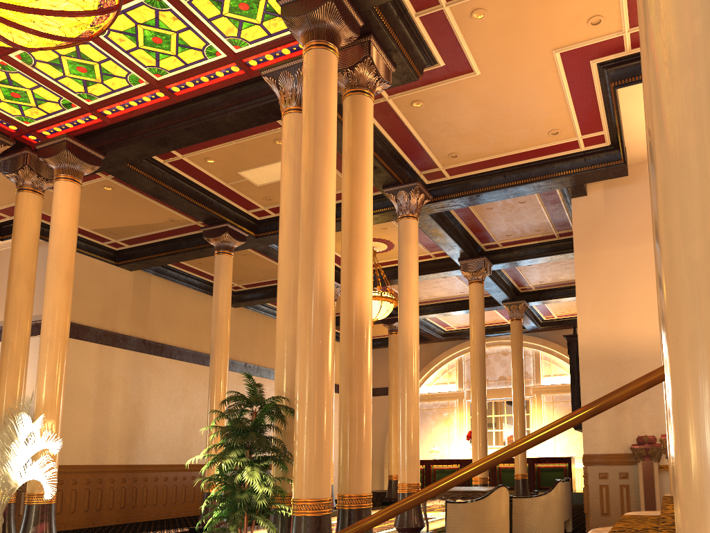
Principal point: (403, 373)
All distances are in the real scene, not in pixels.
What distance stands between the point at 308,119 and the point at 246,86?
2.60m

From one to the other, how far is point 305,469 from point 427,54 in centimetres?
526

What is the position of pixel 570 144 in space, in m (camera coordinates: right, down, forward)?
(2.62, -3.65, 9.60)

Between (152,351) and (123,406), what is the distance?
159 cm

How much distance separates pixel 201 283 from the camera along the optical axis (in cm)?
1610

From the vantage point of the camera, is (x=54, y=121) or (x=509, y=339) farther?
(x=509, y=339)

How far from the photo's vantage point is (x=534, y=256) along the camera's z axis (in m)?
14.0

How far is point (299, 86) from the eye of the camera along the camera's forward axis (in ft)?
23.2

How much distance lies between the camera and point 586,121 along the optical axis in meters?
8.94

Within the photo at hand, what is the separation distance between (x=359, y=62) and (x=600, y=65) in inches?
125

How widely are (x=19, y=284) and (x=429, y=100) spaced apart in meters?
6.44

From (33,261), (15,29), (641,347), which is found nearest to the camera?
(15,29)

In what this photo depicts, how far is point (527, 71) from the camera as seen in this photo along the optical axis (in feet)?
25.5

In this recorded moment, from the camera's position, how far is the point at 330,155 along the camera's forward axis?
19.4 feet

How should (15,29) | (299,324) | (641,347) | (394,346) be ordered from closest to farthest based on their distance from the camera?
(299,324), (15,29), (641,347), (394,346)

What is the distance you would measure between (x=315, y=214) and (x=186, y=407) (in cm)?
1140

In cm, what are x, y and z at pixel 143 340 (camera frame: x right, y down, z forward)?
(-628, -81, 1458)

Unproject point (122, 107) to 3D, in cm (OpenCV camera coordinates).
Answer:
(-394, -370, 837)

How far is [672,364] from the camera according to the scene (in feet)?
2.47

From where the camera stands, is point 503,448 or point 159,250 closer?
point 503,448

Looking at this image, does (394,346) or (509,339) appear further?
(509,339)

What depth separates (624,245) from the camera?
1037 centimetres

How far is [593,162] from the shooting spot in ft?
32.2
